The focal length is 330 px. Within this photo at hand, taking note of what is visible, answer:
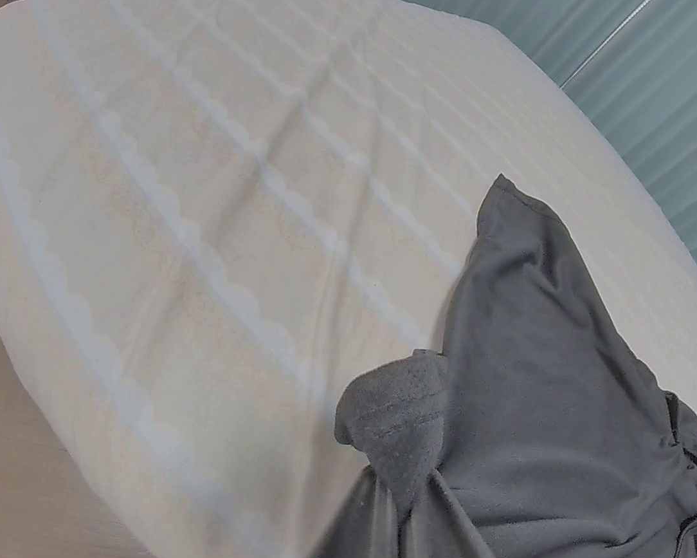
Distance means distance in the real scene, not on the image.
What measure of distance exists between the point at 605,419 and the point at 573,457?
70 millimetres

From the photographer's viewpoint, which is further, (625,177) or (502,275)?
(625,177)

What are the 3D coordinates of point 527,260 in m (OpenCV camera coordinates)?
(0.172, -0.019, 0.293)

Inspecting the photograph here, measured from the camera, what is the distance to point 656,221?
2.425 feet

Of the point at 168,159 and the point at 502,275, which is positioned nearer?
the point at 168,159

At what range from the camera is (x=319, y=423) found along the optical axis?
167mm

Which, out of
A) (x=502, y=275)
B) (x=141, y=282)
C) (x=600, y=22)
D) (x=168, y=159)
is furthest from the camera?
(x=600, y=22)

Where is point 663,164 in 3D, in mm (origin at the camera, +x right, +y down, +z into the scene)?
(1341, -528, 1021)

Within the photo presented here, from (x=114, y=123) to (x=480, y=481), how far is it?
340mm

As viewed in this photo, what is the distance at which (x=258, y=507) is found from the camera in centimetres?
13.7

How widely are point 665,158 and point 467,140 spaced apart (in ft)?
4.600

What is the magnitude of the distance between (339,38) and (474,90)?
24.6 centimetres

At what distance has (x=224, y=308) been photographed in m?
0.178

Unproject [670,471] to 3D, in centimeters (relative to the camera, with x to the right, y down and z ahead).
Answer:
(34.7, 21.1, 22.6)

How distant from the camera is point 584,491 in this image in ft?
0.646

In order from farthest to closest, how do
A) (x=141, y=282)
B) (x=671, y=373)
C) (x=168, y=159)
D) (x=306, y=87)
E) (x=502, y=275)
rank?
(x=671, y=373) → (x=306, y=87) → (x=502, y=275) → (x=168, y=159) → (x=141, y=282)

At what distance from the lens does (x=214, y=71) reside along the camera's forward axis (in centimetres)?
26.3

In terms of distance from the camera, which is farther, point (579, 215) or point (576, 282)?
point (579, 215)

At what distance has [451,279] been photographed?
0.254 metres

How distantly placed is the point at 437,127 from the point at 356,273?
0.796 ft

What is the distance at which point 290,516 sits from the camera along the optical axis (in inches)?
5.49

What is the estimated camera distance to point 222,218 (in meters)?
0.202

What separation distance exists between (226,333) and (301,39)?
35.6 cm
